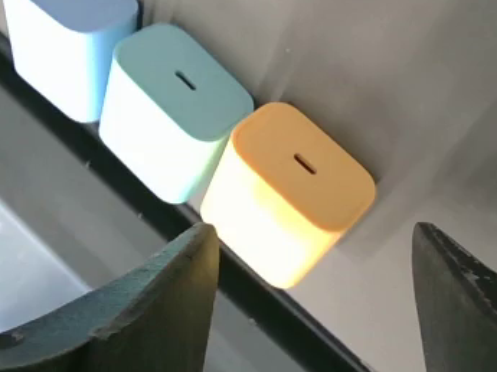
[request] Seen from the camera, does reaching the blue charger near 71,23 from its right put the hand between the orange charger near 293,182 and the blue charger near 71,23?
[reply] Yes
[request] If I want to set a napkin beside the teal charger near 173,104 on the side away from the blue charger near 71,23, which side of the teal charger near 173,104 is that in the image, left or right?
[reply] Right
[request] Would the teal charger near 173,104 have a bigger row number than the blue charger near 71,23 in an image array where row 0 is the top?
[reply] Yes
[request] If a crop box centered on the orange charger near 293,182 were slid until it was centered on the teal charger near 173,104, would it slide right or left?
[reply] Left
